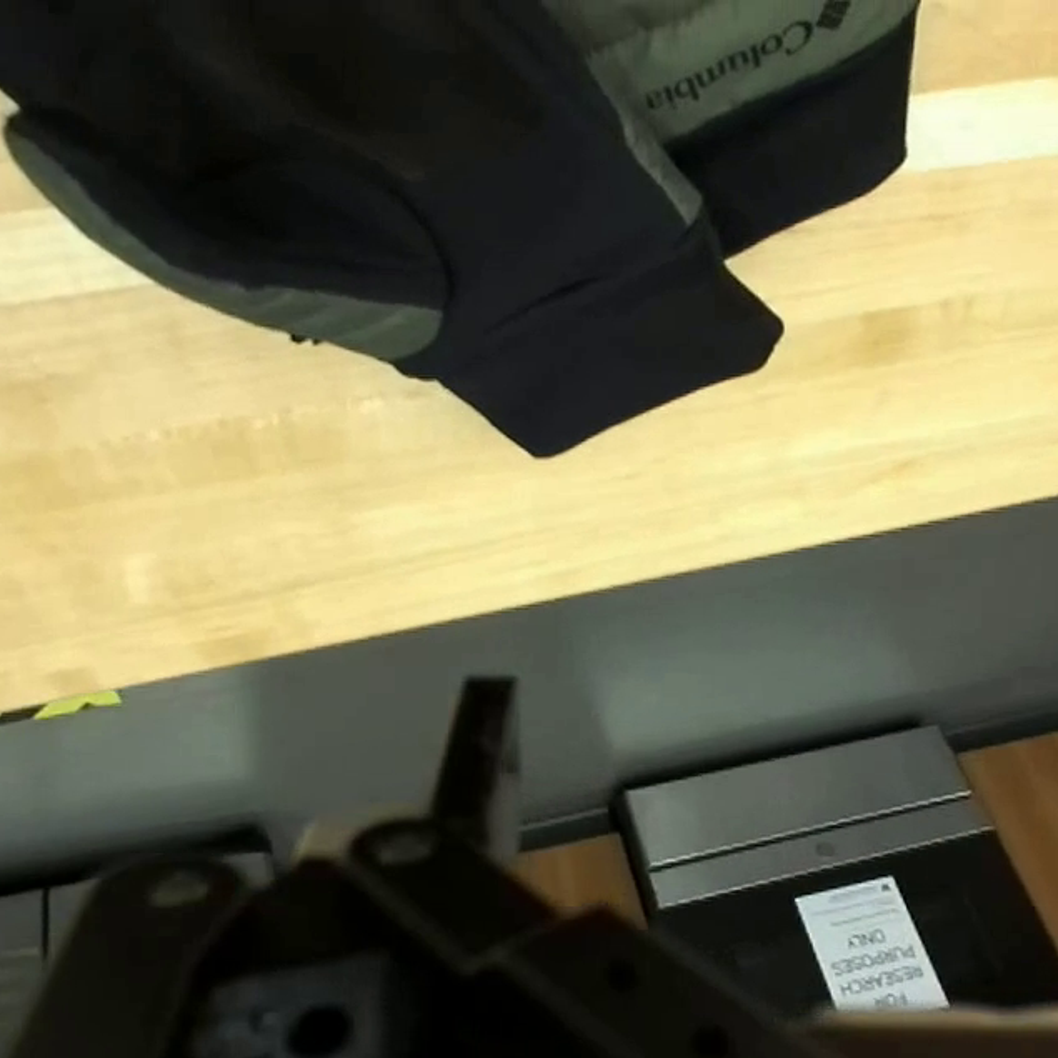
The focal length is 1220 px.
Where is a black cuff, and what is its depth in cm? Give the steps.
Pixel: (668, 330)
Endpoints: (480, 412), (744, 288)
Size in pixels = √((744 − 480)² + (412 − 288)²) = 292 px
Real size ≈ 8.6 cm
Distance from the camera = focal length × real size ÷ size in pixels = 1220 × 8.6 ÷ 292 = 35.9 cm
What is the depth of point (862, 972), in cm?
252.0
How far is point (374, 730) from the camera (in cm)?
233.3
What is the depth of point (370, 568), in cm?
44.2
